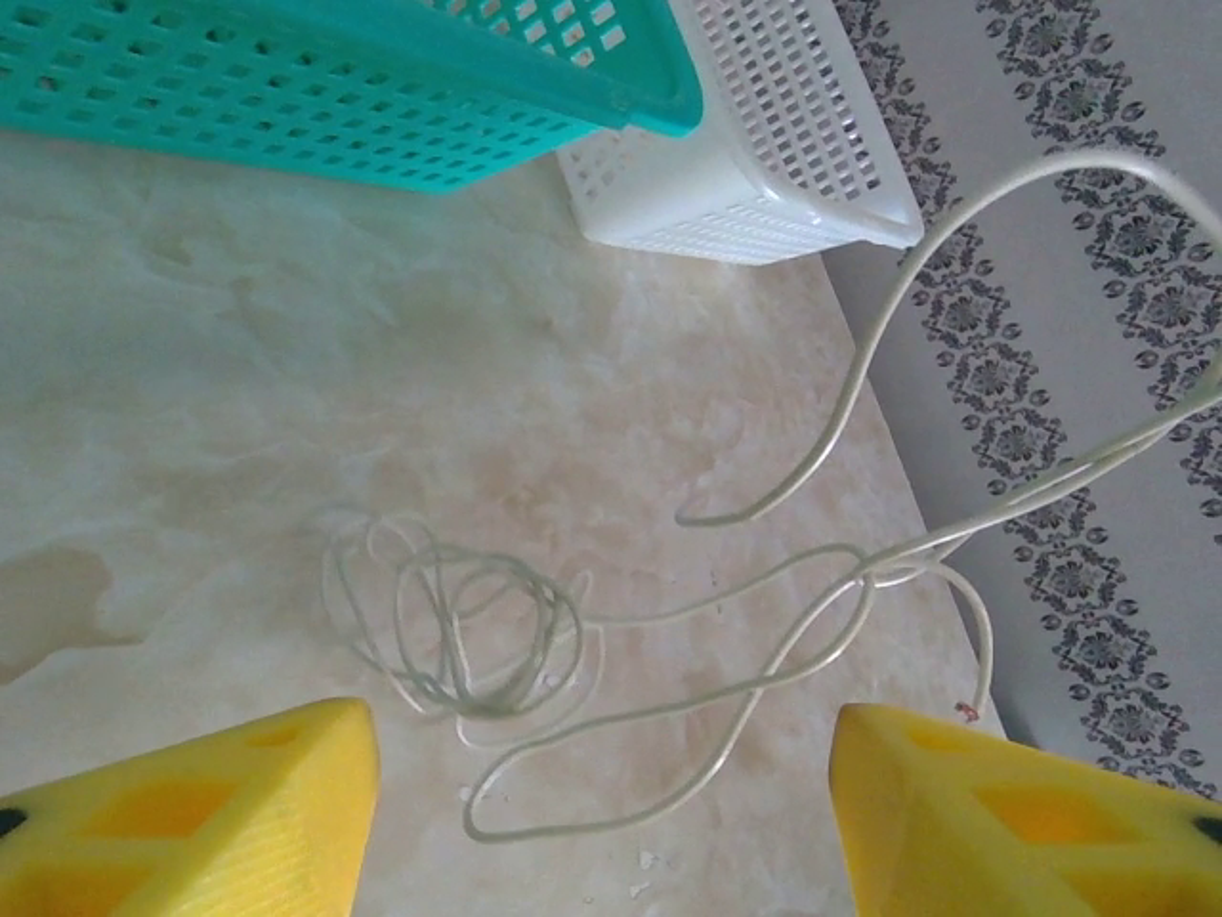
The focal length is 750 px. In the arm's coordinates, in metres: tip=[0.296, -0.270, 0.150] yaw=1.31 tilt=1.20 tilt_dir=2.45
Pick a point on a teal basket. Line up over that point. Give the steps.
Teal basket: at (405, 94)
Spot straight below the gripper: (177, 818)
Offset right in the image ≈ -0.019 m, after correcting for the viewing angle (in raw pixels, the point is right of the landing spot)
Offset up in the image ≈ 0.177 m
Image right, in the arm's axes = (cos(yaw), sin(yaw)) = (cos(1.31), sin(1.31)) = (0.258, 0.966)
Image up, in the arm's axes = (-sin(yaw), cos(yaw)) = (-0.966, 0.258)
Move = offset right · image right + offset up · image up = -0.019 · (0.258, 0.966) + 0.177 · (-0.966, 0.258) = (-0.176, 0.027) m
Target = tip + move = (0.296, -0.270) + (-0.176, 0.027) = (0.120, -0.243) m
Length of the move = √((-0.176)² + 0.027²) = 0.178 m
Lined up already (within 0.02 m)? 0.178 ≥ 0.02, so no
